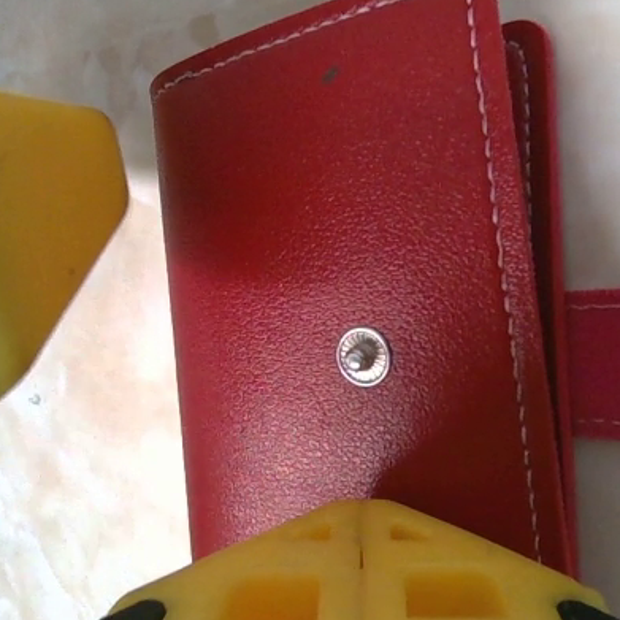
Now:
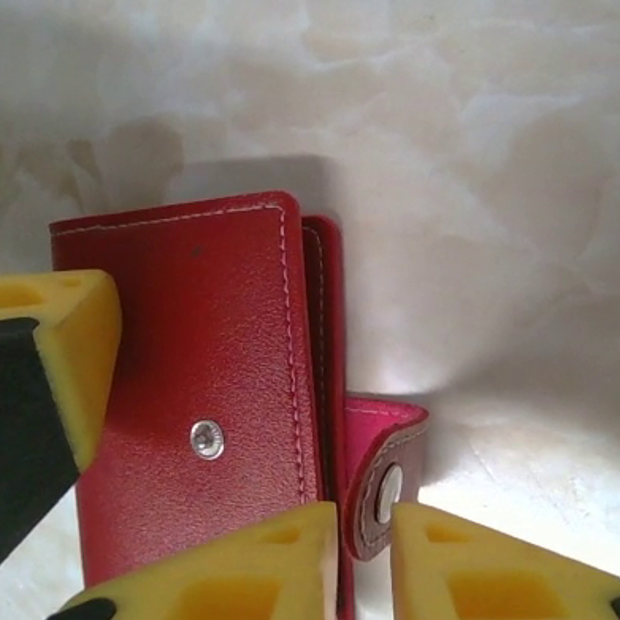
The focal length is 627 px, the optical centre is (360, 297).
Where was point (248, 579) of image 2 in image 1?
on the gripper
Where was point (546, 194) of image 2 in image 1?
out of view
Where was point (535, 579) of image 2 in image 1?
on the gripper
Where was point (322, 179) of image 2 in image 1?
out of view
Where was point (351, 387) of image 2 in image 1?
[571, 273]
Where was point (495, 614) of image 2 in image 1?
on the gripper
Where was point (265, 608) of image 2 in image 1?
on the gripper
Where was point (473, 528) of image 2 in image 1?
on the gripper
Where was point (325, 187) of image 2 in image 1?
out of view
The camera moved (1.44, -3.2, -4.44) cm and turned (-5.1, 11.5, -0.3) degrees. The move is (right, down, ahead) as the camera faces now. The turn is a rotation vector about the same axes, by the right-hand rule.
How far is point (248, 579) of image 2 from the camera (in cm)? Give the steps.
Same point in image 1: it moves with the camera, so can't triangulate
Depth by eye ≈ 7.1 cm
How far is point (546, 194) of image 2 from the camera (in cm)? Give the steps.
Same point in image 1: out of view, so can't triangulate
Depth by eye ≈ 11.8 cm
